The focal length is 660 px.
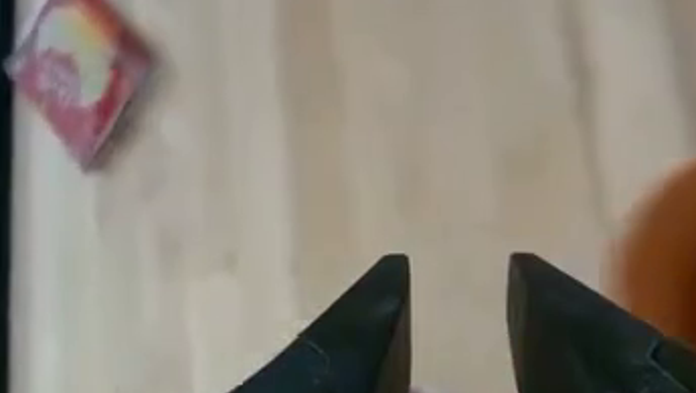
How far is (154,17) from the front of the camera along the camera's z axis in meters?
0.511

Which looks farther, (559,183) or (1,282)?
(1,282)

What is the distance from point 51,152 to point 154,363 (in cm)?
21.3

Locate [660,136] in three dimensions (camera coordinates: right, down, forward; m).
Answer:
(0.147, -0.028, 0.295)

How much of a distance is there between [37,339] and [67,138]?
16.3cm

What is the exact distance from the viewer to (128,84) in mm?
497

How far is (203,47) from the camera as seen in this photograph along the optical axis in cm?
47.7

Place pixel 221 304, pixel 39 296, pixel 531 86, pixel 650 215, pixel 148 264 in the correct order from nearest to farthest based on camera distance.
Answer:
pixel 650 215 → pixel 531 86 → pixel 221 304 → pixel 148 264 → pixel 39 296

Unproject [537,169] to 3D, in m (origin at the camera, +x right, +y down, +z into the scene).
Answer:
(0.097, -0.014, 0.329)

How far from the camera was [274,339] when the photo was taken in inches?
16.32

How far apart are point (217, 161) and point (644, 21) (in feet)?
0.935

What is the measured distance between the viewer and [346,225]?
1.286 ft

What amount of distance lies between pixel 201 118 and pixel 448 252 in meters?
0.214

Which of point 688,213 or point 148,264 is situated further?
point 148,264

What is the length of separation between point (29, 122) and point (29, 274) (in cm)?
13.1

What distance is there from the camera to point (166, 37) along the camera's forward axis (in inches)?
19.73

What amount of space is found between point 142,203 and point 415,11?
25.0 centimetres

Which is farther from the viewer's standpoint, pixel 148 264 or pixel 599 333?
pixel 148 264

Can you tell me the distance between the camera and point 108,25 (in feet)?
1.706

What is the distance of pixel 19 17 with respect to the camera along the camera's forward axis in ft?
2.030

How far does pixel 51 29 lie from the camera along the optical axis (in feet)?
1.848

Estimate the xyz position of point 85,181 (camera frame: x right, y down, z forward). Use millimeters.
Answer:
(-205, -13, 538)

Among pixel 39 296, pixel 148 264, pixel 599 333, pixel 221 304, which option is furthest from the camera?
pixel 39 296
